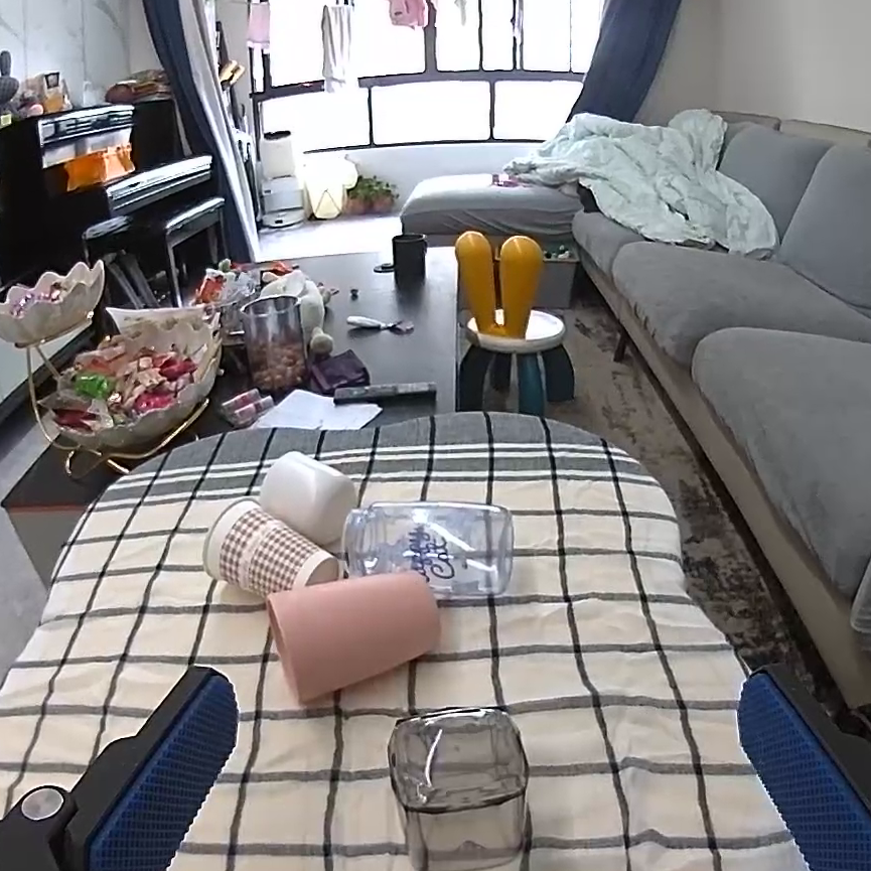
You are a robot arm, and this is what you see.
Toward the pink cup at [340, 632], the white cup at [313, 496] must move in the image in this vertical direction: down.
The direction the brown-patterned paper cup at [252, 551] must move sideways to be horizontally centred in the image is right.
